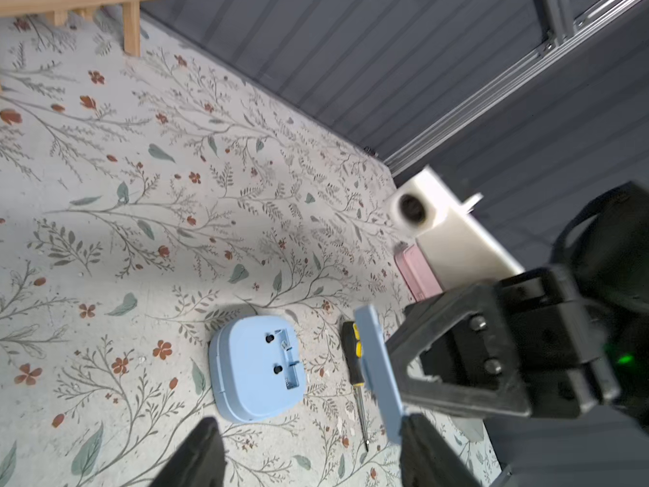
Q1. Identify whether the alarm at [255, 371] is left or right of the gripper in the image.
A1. left

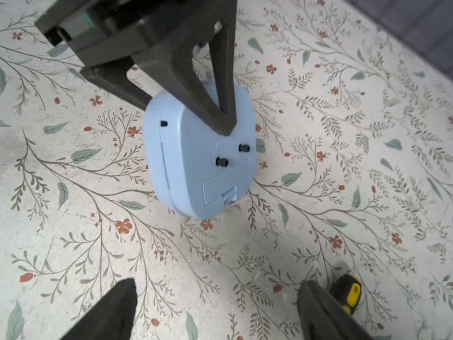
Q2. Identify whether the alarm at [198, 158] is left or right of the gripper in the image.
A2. left

